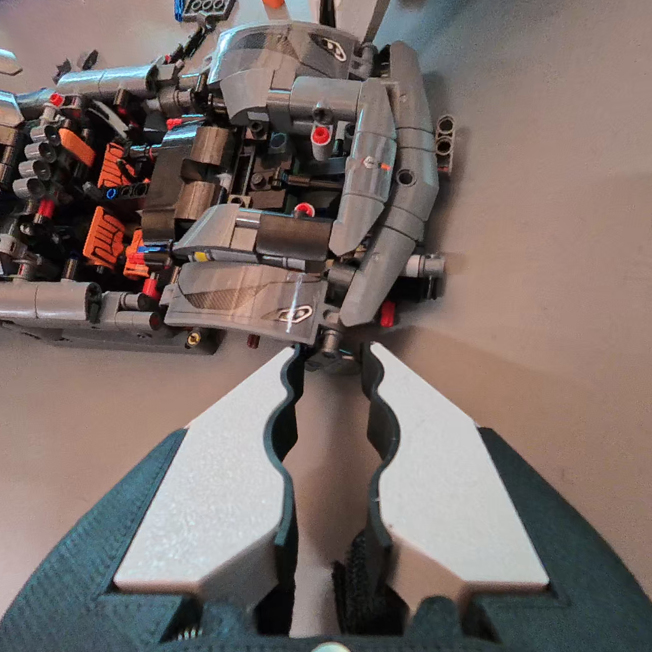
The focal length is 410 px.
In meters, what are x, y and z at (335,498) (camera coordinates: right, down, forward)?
(0.004, 0.066, 0.144)

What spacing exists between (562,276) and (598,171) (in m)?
0.044

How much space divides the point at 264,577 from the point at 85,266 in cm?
15.7

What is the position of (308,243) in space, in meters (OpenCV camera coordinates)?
(-0.006, -0.024, 0.137)

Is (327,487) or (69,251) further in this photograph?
(69,251)

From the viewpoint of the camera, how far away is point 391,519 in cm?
6.7

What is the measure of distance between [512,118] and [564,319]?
8.9 cm

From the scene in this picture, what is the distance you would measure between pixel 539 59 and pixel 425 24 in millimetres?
58

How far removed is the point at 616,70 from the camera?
173 mm

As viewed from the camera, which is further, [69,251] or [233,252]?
[69,251]

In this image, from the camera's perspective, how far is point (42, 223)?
0.174 metres

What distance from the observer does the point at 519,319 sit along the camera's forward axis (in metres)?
0.148

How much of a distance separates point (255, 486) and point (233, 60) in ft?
0.526

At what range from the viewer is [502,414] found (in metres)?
0.138

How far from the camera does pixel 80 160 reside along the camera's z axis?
7.36 inches

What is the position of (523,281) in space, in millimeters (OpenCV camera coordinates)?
(73, -15, 153)

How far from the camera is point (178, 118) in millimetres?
195

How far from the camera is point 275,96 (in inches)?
6.25

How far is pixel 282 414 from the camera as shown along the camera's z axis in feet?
0.323
